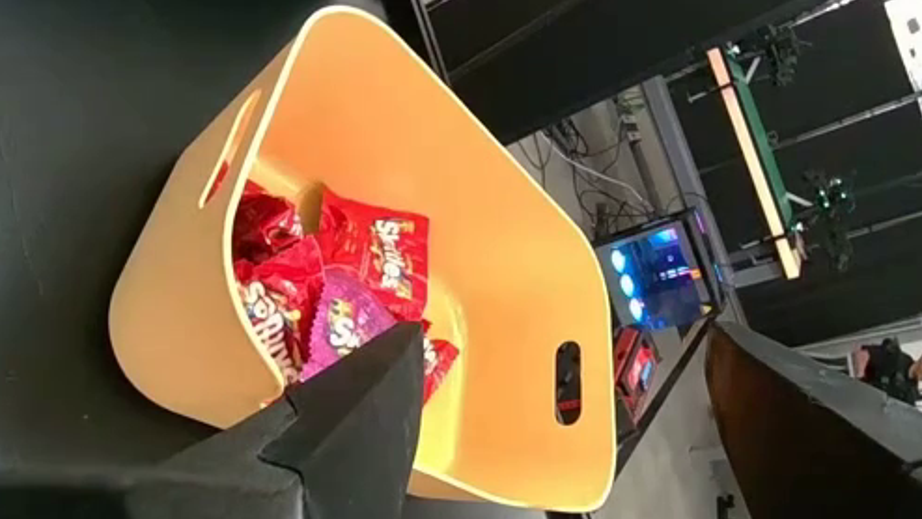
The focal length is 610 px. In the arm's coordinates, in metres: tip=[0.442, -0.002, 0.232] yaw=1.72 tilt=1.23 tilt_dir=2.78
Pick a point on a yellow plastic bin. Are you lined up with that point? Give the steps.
Yellow plastic bin: pixel (346, 120)
Spot straight below the gripper: (17, 506)
Gap right in the image ≈ 0.053 m
Gap up in the image ≈ 0.205 m
Image right, in the arm's axes = (cos(yaw), sin(yaw)) = (cos(1.72), sin(1.72)) = (-0.149, 0.989)
Image up, in the arm's axes = (-sin(yaw), cos(yaw)) = (-0.989, -0.149)
Move = gap right · image right + gap up · image up = 0.053 · (-0.149, 0.989) + 0.205 · (-0.989, -0.149) = (-0.211, 0.022) m
Target = tip + move = (0.442, -0.002) + (-0.211, 0.022) = (0.231, 0.020) m
Distance to move = √((-0.211)² + 0.022²) = 0.212 m
Lined up (within 0.02 m)? 0.212 ≥ 0.02, so no
